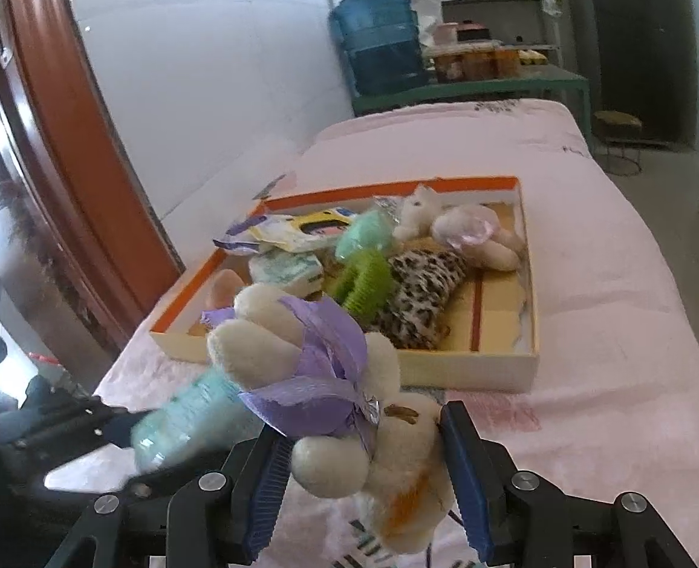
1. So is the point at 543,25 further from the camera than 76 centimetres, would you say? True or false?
True
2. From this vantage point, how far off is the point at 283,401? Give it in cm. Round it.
9 centimetres
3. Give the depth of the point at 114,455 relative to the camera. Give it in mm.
228 millimetres
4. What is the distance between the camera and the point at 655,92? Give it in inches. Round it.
55 inches
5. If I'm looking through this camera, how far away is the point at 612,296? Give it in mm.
224 millimetres
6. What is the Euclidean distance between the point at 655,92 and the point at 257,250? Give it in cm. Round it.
238 centimetres
